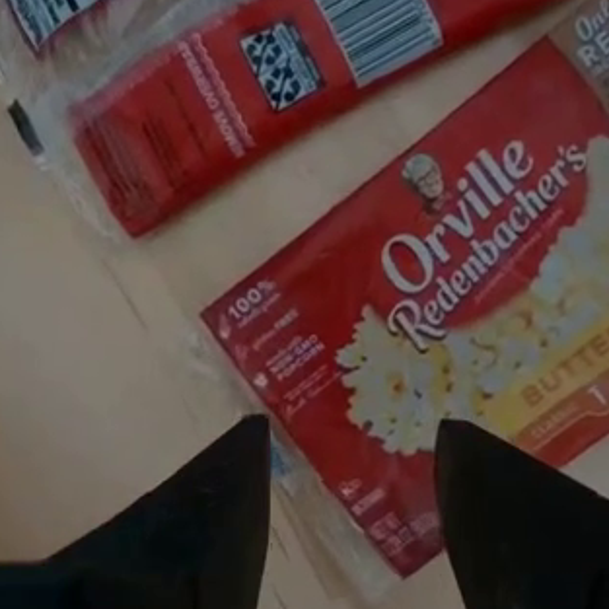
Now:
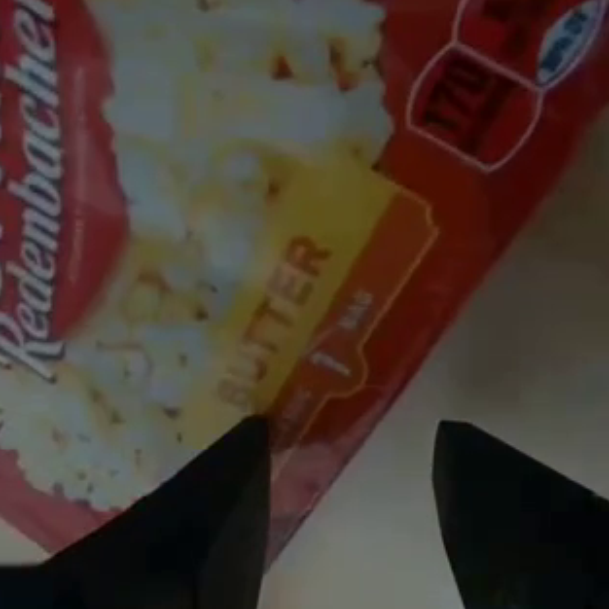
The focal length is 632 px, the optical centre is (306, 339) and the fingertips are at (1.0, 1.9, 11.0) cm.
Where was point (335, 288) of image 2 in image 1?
out of view
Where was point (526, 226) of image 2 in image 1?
out of view
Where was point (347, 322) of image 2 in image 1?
out of view
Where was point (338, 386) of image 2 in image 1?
[595, 408]
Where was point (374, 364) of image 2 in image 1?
out of view
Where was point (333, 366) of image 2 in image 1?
[597, 396]
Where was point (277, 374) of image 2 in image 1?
[563, 391]
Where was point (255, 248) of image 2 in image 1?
[593, 320]
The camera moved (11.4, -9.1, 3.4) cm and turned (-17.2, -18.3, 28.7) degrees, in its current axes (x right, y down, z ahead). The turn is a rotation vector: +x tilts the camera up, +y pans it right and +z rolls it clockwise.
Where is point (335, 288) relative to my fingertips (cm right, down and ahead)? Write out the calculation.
Same point in image 1: out of view, so can't triangulate
Depth by eye ~ 9.1 cm
Right of the camera = (x - centre x) * depth / focal length = (335 - 306) * 9.1 / 632 = 0.4 cm
Down from the camera = (y - centre y) * depth / focal length = (288 - 339) * 9.1 / 632 = -0.7 cm
Offset = (right, down, depth) - fingertips = (0.4, -0.7, 9.1) - (1.0, 1.9, 11.0) = (-0.6, -2.6, -1.9) cm
Between the fingers? no
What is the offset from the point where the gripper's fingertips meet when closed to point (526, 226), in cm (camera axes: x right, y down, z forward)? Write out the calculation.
Same point in image 1: out of view, so can't triangulate
Depth by eye ~ 9.3 cm
Right of the camera = (x - centre x) * depth / focal length = (526 - 306) * 9.3 / 632 = 3.2 cm
Down from the camera = (y - centre y) * depth / focal length = (226 - 339) * 9.3 / 632 = -1.7 cm
Offset = (right, down, depth) - fingertips = (3.2, -1.7, 9.3) - (1.0, 1.9, 11.0) = (2.2, -3.6, -1.7) cm
Between the fingers? no
